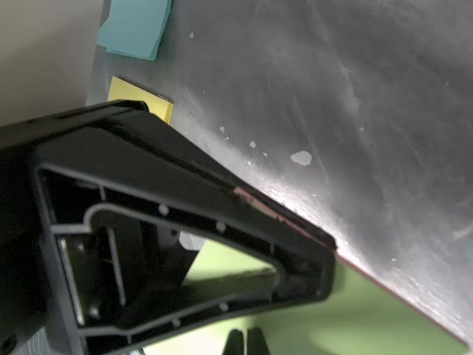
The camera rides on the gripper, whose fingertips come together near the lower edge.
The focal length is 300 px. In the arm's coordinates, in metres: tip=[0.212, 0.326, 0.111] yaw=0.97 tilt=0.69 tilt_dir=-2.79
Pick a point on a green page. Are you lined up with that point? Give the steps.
Green page: pixel (360, 353)
Going straight down, the gripper lands at: (330, 254)
Offset right in the picture ≈ 0.035 m
Offset up in the picture ≈ 0.004 m
Picture right, in the arm's axes = (cos(yaw), sin(yaw)) = (cos(0.97), sin(0.97)) = (0.565, 0.825)
Picture up, in the arm's axes = (-sin(yaw), cos(yaw)) = (-0.825, 0.565)
Move = offset right × picture right + offset up × picture up = 0.035 × (0.565, 0.825) + 0.004 × (-0.825, 0.565) = (0.016, 0.031) m
Goal = tip + move = (0.212, 0.326) + (0.016, 0.031) = (0.228, 0.357) m
Length of the move = √(0.016² + 0.031²) = 0.035 m
Lined up (within 0.02 m)? 0.035 ≥ 0.02, so no
